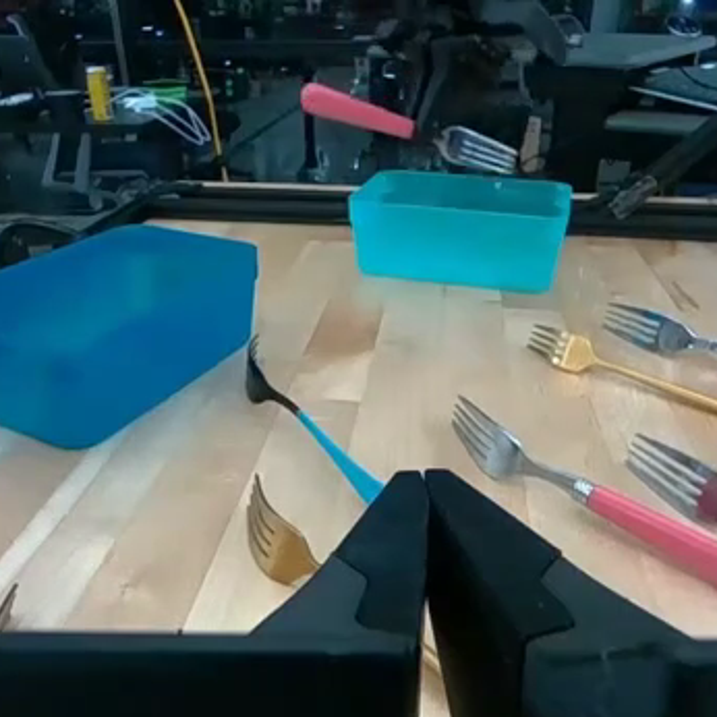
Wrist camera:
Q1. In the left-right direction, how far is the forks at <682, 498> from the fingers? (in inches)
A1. 6 in right

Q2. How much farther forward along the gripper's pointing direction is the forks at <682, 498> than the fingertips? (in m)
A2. ~0.19 m

